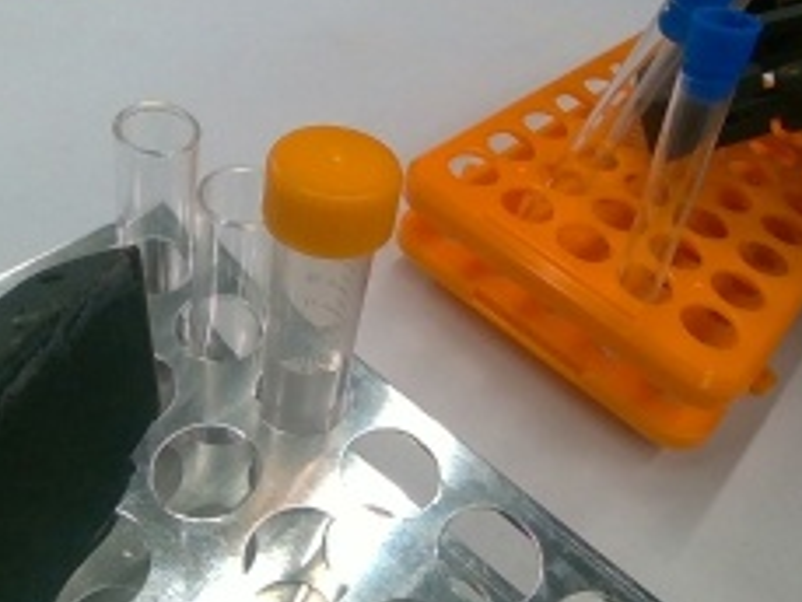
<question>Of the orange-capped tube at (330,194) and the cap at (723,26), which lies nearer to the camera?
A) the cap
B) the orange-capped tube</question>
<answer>B) the orange-capped tube</answer>
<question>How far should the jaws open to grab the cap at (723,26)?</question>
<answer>1.4 centimetres</answer>
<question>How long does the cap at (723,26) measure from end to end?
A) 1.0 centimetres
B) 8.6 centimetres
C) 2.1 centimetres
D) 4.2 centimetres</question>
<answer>C) 2.1 centimetres</answer>
